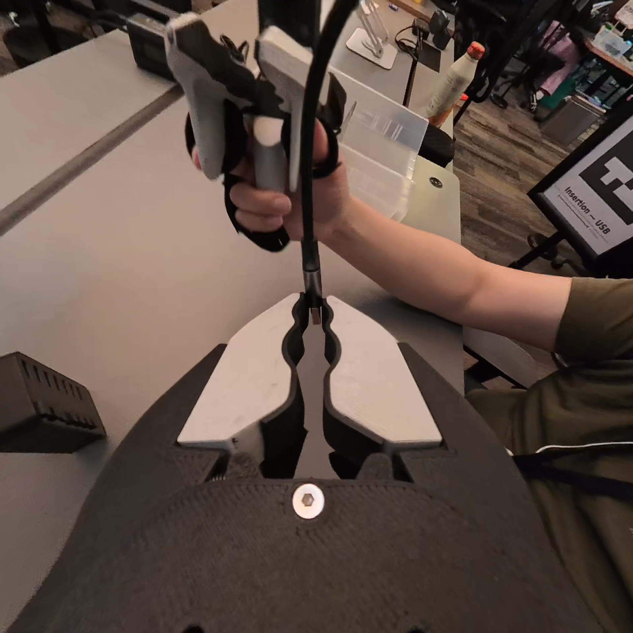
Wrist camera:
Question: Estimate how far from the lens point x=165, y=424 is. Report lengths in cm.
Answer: ~6.8 cm

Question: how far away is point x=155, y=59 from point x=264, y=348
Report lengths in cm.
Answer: ~63.2 cm

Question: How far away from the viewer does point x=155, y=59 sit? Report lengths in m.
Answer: ~0.454 m

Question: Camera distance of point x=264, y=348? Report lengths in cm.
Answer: ~9.2 cm

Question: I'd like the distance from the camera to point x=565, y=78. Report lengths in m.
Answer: ~3.089 m

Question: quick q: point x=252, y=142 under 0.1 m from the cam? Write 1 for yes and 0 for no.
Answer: 0

